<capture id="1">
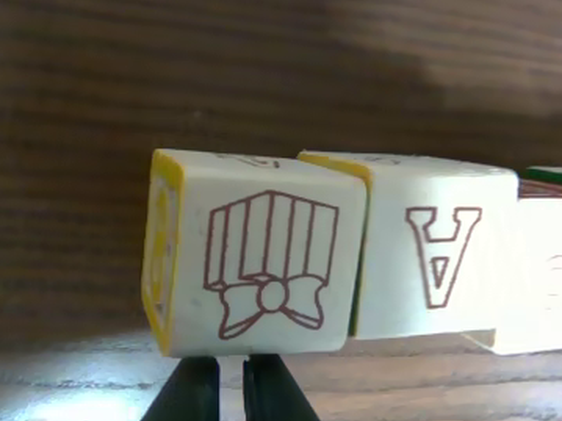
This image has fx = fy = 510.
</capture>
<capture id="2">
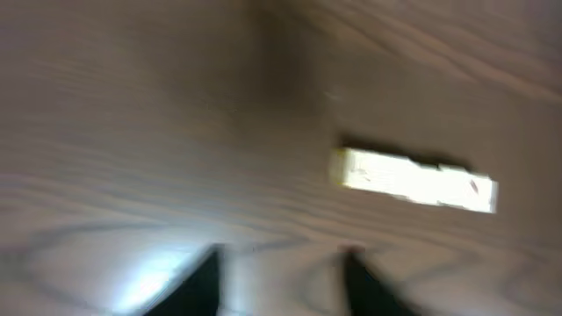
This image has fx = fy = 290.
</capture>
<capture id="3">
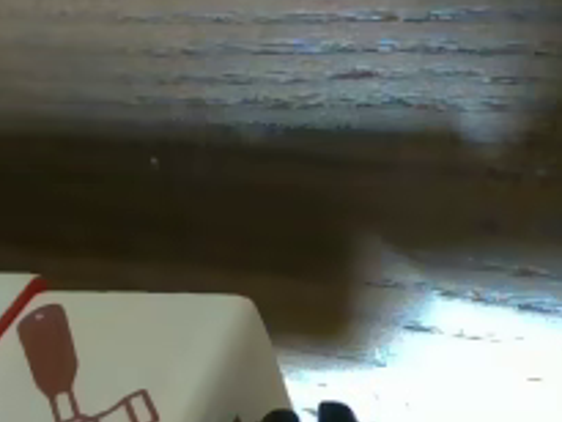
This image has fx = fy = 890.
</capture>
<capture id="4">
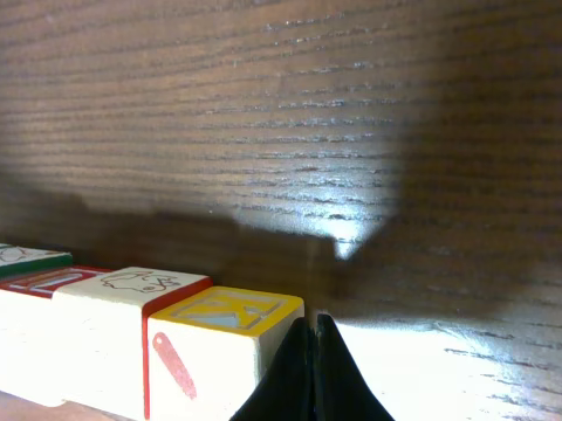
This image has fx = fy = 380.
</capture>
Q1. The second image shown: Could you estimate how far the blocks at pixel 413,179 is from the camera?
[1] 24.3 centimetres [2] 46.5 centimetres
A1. 1

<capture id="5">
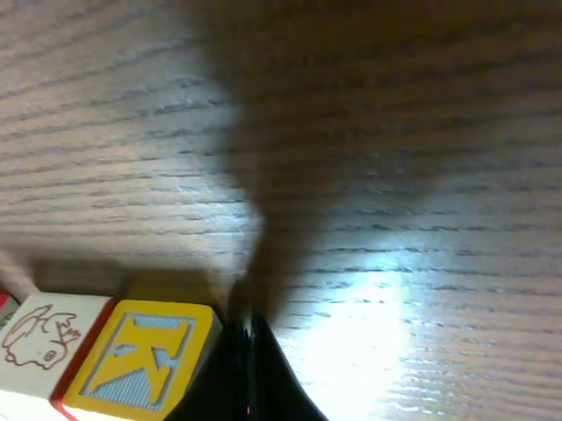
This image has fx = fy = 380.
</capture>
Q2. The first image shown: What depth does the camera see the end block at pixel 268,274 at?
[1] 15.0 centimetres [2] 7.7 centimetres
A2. 2

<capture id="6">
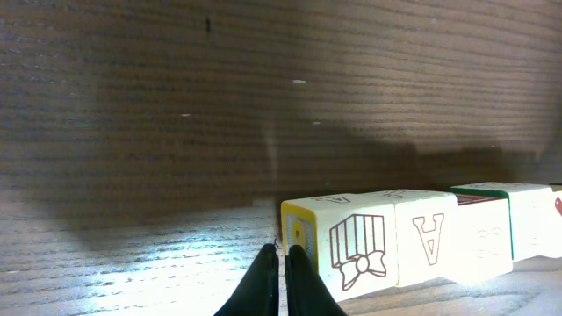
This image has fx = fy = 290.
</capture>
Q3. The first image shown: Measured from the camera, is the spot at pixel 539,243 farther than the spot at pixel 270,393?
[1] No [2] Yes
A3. 2

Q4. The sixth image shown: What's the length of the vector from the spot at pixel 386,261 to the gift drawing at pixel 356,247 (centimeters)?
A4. 1.5 centimetres.

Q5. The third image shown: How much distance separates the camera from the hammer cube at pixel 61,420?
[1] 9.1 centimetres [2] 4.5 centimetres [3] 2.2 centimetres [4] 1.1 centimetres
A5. 1

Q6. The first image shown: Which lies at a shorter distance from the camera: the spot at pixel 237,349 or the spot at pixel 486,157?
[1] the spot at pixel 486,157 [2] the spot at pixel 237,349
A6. 2

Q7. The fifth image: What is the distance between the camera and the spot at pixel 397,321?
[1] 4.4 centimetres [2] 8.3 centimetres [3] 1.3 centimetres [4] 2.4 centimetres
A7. 2

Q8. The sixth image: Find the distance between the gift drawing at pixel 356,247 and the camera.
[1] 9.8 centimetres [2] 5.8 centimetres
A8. 1

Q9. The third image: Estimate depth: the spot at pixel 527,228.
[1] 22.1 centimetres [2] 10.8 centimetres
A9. 2

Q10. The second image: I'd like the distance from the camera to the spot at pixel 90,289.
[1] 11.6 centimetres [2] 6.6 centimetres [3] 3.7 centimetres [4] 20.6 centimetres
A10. 4

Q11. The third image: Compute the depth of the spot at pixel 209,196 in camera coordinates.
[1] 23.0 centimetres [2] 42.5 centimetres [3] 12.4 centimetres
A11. 3

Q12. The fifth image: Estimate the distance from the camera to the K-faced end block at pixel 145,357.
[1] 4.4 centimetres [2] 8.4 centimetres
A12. 2

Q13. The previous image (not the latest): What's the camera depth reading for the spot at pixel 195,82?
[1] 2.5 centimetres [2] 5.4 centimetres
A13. 2

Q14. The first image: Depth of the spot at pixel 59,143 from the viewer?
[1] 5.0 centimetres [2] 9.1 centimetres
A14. 2

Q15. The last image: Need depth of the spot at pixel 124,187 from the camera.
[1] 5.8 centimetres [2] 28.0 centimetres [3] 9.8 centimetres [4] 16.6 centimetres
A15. 3

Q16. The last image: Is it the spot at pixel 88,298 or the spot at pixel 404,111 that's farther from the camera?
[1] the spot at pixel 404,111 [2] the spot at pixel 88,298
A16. 1

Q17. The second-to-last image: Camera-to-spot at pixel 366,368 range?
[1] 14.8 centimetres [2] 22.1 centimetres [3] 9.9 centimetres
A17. 3

